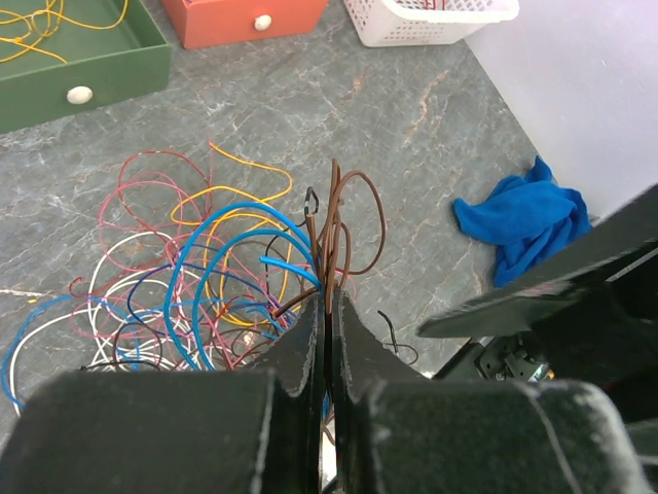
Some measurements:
What distance is the point at <452, 90> from the camera at? (Unit: metres) Use a full sentence.
In camera coordinates, the point at <452, 90> has a depth of 0.641 meters.
Taking depth into account, what's the distance between the point at <452, 90> and the point at <206, 210>? (Unit: metres) Use a full sentence.
As the crow flies, the point at <452, 90> to the point at <206, 210> is 0.445 meters.
distance camera the point at <170, 328>
(Unit: metres) Use a full sentence.
The point at <170, 328> is at a depth of 0.362 meters.
Estimate the camera's range to the point at <196, 87>. (Unit: metres) Use a full sentence.
The point at <196, 87> appears at a camera distance of 0.455 meters.
